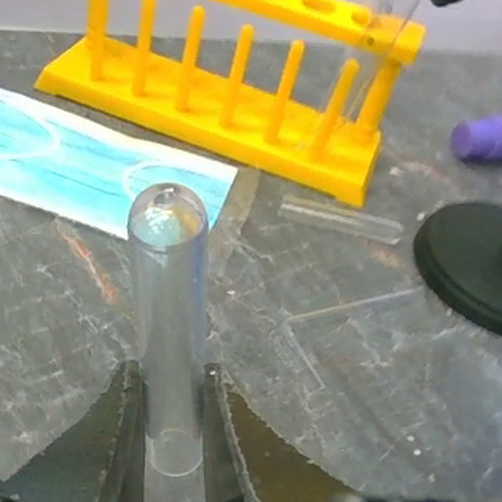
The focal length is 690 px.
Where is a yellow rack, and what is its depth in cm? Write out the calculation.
Pixel: (200, 121)
Opposite edges: (87, 6), (382, 114)
Apparent size = √((382 − 87)² + (114 − 6)²) = 314 px
Real size ≈ 21.1 cm
Distance = focal length × real size ÷ apparent size = 690 × 21.1 ÷ 314 = 46.4 cm
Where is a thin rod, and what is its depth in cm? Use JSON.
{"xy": [341, 220], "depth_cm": 42.5}
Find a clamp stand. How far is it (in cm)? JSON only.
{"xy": [485, 271], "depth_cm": 39.1}
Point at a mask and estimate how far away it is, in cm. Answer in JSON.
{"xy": [39, 152], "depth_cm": 42.1}
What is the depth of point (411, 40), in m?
0.412
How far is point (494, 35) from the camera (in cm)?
71.8
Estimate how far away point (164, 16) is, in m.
0.611
